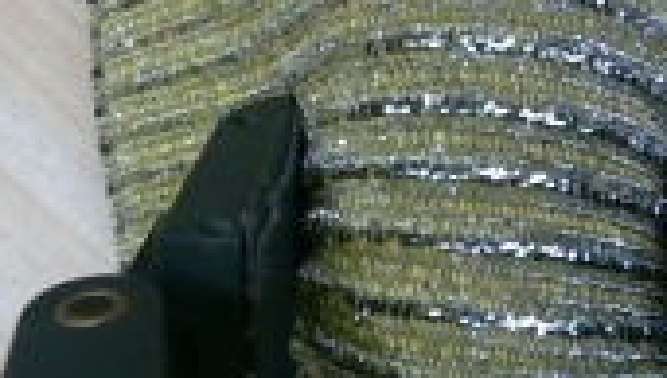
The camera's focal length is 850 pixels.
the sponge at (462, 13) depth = 8 cm
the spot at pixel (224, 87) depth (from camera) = 11 cm
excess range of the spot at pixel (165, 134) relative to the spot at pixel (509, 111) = 3 cm
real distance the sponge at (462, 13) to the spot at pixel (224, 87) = 4 cm
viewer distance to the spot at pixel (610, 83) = 8 cm
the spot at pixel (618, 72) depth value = 8 cm
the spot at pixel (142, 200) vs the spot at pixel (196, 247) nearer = the spot at pixel (196, 247)
